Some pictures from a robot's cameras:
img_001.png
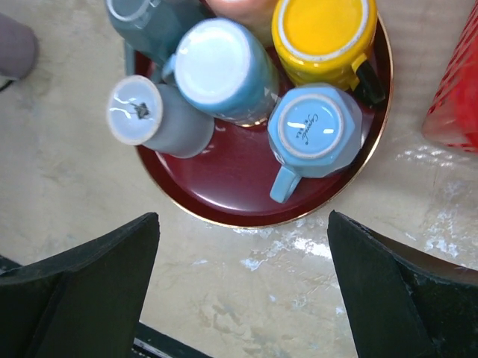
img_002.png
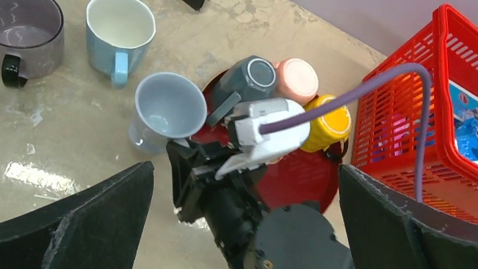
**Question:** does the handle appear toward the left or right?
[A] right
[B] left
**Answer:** B

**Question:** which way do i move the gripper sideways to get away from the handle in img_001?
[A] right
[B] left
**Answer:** B

